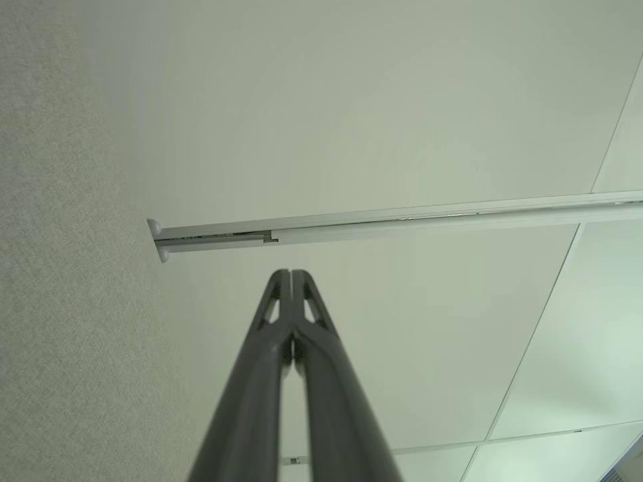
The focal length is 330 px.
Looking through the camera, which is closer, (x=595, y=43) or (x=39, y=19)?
(x=39, y=19)

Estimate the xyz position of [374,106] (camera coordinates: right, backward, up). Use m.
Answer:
(0.098, -0.618, 0.253)

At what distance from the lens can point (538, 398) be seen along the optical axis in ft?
3.50

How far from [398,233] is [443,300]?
0.826 ft

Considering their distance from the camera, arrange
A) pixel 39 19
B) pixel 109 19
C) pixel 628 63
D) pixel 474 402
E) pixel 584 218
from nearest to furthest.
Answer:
pixel 39 19 < pixel 109 19 < pixel 628 63 < pixel 584 218 < pixel 474 402

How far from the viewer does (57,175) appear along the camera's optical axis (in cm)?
20.9

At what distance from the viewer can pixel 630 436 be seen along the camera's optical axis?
124.0 centimetres

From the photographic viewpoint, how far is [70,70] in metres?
0.24

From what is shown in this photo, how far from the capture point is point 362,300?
82.1 cm

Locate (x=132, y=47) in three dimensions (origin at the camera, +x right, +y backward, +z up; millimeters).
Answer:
(-326, -529, 334)

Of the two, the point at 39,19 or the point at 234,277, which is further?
the point at 234,277

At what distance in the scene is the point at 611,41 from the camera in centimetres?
58.1

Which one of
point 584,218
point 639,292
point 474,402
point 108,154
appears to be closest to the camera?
point 108,154

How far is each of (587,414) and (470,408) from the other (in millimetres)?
422

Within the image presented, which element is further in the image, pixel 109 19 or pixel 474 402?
pixel 474 402

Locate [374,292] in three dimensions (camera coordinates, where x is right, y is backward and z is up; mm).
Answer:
(125, -811, -126)

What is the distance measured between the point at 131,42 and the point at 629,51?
88.4 cm

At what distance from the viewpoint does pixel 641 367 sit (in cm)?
103.3

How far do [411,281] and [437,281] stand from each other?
2.52 inches

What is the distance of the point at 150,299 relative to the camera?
34.0 centimetres

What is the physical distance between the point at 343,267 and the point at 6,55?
0.67 metres

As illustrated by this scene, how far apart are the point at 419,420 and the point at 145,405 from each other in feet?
3.33

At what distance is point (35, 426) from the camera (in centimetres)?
16.9
